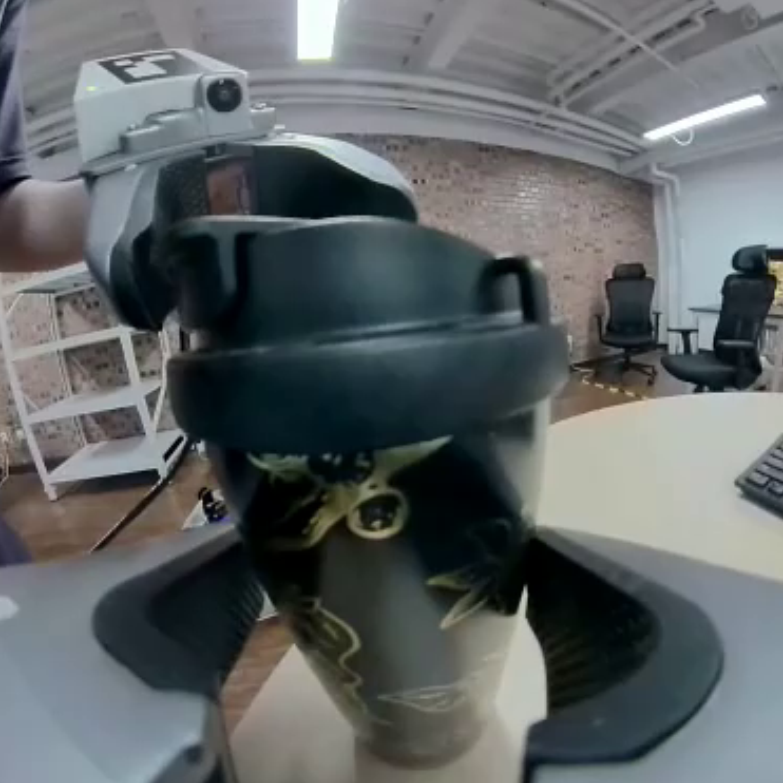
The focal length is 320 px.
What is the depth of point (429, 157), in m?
2.432
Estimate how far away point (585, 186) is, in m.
2.940
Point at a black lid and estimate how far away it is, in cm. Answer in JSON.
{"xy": [340, 334], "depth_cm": 4.7}
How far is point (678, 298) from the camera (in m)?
3.070
